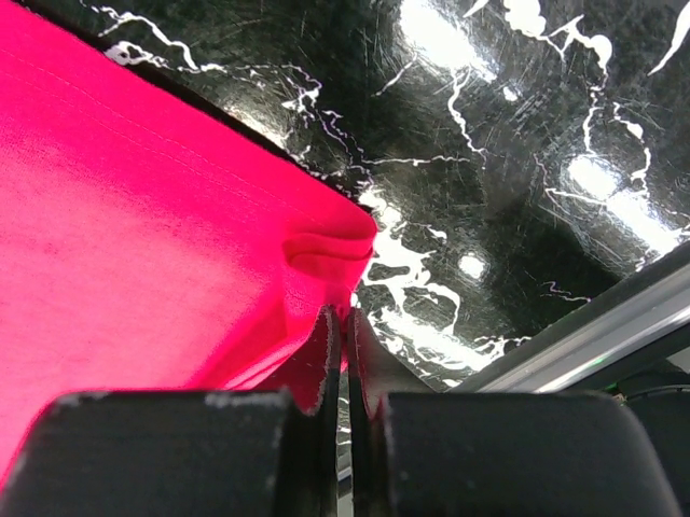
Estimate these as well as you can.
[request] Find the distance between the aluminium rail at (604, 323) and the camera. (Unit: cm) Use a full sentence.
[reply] Along the camera's viewing axis, the aluminium rail at (604, 323) is 22.2 centimetres out.
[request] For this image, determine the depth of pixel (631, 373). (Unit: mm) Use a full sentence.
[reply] The camera is separated from pixel (631, 373) by 219 millimetres.
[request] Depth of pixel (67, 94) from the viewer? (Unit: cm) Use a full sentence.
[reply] Pixel (67, 94) appears at a camera distance of 12.3 centimetres.
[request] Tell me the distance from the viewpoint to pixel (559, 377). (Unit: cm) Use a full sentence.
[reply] Pixel (559, 377) sits 23.8 centimetres from the camera.
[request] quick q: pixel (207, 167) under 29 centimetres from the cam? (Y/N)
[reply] Y
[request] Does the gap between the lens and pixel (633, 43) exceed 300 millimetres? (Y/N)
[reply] N
